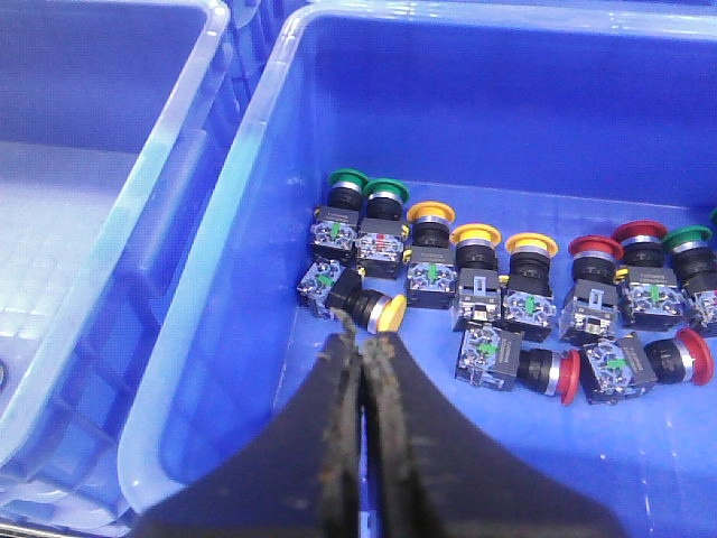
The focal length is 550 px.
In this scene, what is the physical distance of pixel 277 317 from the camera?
363 millimetres

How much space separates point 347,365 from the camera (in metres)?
0.10

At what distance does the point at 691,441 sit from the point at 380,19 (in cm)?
34.0

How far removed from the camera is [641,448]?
1.163ft

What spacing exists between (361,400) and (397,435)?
1.31 inches

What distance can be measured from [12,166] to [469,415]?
0.45 meters

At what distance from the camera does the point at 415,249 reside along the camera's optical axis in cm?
41.2

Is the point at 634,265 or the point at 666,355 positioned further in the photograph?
the point at 634,265

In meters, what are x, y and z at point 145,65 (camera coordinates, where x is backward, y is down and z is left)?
(-0.421, -0.136, 0.163)

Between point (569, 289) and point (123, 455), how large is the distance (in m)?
0.33

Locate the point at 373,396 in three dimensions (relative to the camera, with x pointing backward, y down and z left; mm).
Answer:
(-96, 26, -2)

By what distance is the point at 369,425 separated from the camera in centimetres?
10.5

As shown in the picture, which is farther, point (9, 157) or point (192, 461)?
point (9, 157)

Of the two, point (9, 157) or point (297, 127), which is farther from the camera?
point (9, 157)

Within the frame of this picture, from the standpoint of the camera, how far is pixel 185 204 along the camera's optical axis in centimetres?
31.3

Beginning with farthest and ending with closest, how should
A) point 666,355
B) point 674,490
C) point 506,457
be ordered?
point 666,355 → point 674,490 → point 506,457

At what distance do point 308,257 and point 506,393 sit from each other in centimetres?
17.3

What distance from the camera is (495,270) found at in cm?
39.8

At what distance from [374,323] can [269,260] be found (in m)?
0.09

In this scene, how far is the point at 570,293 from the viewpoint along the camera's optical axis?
0.40 meters

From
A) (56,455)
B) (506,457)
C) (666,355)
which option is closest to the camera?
(506,457)

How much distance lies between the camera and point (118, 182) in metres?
0.49

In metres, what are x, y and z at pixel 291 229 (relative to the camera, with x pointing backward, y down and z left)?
(-0.378, -0.010, 0.047)
